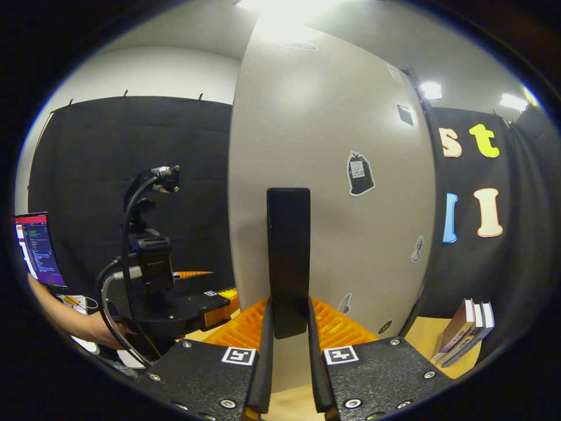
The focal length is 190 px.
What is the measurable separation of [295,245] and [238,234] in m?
0.047

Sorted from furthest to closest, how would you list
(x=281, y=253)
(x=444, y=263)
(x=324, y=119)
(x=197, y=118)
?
(x=197, y=118)
(x=444, y=263)
(x=324, y=119)
(x=281, y=253)

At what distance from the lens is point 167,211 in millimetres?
725

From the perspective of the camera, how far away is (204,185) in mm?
838

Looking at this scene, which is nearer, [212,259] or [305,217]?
[305,217]

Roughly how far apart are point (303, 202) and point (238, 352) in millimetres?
111

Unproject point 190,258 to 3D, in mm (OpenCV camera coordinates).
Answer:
(-423, 248, 771)

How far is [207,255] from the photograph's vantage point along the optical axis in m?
0.824

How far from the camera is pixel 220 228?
0.872 m

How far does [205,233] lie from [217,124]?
65.8cm

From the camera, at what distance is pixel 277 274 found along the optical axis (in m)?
0.125

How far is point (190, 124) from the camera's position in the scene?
78.5 centimetres

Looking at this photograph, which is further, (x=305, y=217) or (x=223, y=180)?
(x=223, y=180)

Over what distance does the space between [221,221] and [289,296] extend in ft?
2.646

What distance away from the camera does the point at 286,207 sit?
0.411 ft

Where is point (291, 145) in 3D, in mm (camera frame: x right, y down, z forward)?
(10, -67, 162)

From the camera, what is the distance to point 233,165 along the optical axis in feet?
0.458
